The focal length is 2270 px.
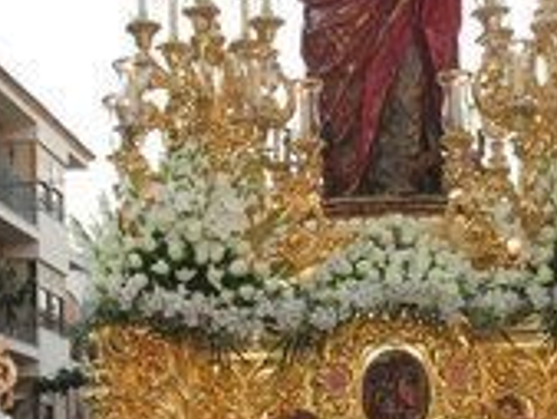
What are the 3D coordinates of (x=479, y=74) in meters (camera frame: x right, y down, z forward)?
(1.11, -0.74, 12.49)

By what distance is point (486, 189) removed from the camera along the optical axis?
1227 cm

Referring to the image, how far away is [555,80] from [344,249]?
4.84 ft

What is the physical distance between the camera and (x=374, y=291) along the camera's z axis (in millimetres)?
11795

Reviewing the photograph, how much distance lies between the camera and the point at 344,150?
13.1 m

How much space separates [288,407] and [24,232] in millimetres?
36492

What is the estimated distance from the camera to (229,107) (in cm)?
1244

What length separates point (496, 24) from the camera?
12455mm

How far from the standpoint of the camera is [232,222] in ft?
39.7

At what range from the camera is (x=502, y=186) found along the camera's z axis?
40.2ft

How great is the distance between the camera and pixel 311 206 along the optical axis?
12460 mm

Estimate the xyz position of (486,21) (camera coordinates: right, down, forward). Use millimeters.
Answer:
(1143, -1033, 12480)

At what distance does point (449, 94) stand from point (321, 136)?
2.54 ft

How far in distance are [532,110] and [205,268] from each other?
6.43 ft

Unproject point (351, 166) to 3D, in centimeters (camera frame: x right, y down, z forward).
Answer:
(42, -25, 1306)

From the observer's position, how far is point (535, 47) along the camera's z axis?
486 inches

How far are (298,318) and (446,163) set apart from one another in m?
1.37
